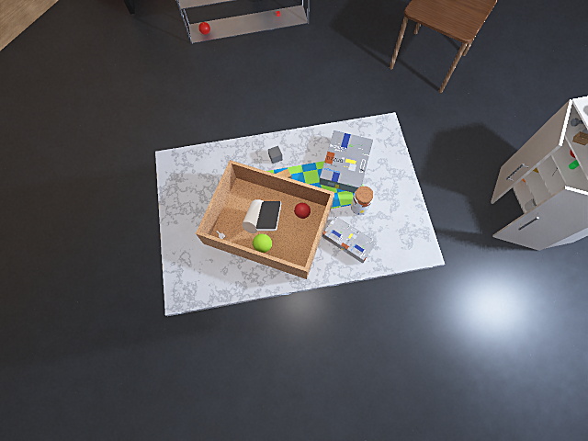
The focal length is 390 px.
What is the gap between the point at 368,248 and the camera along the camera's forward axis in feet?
4.480

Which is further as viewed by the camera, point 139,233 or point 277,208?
point 139,233

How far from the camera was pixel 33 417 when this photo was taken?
197.7cm

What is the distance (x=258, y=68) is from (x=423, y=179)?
138.0cm

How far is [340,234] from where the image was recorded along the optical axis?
138.5cm

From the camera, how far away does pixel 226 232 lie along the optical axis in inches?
56.37

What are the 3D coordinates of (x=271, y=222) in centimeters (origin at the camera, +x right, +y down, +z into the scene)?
(-7.5, 0.8, 128.9)

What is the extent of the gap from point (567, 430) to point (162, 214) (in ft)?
7.183

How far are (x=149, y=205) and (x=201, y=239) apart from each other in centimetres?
118.3

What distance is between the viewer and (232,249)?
1334mm

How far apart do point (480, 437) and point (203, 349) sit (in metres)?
1.469

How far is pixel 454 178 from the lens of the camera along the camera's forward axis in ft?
7.919

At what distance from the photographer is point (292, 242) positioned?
1.415 meters

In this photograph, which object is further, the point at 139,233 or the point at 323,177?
the point at 139,233

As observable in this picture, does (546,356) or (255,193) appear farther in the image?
(546,356)

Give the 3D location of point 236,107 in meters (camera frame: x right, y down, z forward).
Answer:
(-0.390, -0.765, 2.626)

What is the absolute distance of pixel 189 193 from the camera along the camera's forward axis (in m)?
1.496
